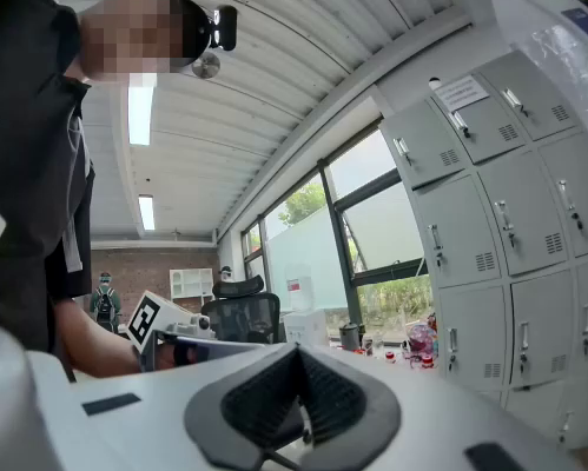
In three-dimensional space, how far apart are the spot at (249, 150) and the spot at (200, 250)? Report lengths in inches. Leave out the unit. 123.2
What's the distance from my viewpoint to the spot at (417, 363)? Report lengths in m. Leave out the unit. 0.781
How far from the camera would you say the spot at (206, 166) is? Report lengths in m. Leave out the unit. 2.435
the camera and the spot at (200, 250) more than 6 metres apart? nope
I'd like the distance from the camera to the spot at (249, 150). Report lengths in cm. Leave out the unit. 233.5
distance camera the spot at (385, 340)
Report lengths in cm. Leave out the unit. 136.2
